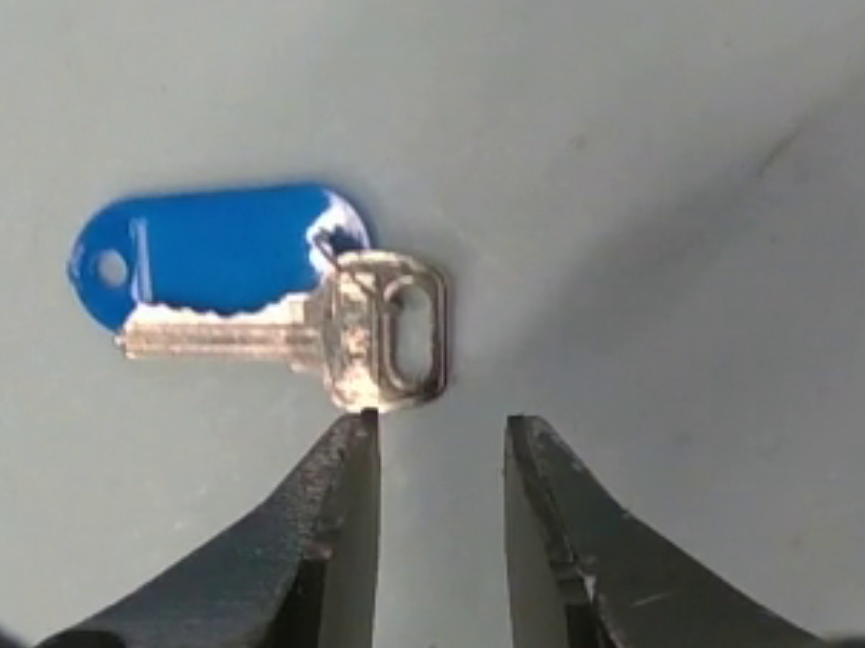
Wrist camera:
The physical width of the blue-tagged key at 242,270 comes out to 3 centimeters.
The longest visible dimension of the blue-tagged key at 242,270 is 6 centimeters.
